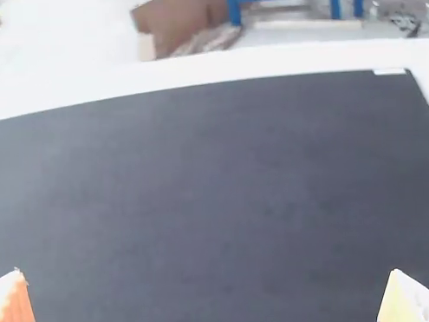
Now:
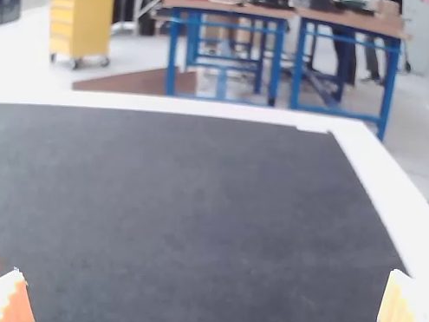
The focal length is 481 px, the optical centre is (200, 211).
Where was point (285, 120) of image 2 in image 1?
[359, 61]
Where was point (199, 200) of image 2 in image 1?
[289, 218]
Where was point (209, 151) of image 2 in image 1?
[288, 134]
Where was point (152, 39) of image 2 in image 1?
out of view
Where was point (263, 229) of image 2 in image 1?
[356, 250]
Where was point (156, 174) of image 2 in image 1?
[239, 187]
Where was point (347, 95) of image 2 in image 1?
out of view
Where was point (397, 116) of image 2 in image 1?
out of view
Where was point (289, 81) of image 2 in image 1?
out of view
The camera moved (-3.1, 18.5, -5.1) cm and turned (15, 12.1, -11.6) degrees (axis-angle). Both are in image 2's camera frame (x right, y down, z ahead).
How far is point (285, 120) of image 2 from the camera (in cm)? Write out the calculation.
Same point in image 1: (359, 61)
Lens distortion: too large to triangulate
Depth by eye ≈ 101.3 cm
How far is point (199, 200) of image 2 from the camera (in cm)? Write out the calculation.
Same point in image 1: (289, 218)
Lens distortion: small
Corrected for the turn = (289, 218) rotated by (-15, -12.1, 11.6) degrees = (172, 354)
Disparity in y = 354 - 200 = 154 px
Pixels from centre = 354 - 211 = 143 px
Depth = (focal length × move down - pixels from centre × move ahead) / disparity = (481 × 18.5 - 143 × (-5.1)) / 154 = (8898.5 - (-729.3)) / 154 = 9627.8 / 154 = 62.5 cm
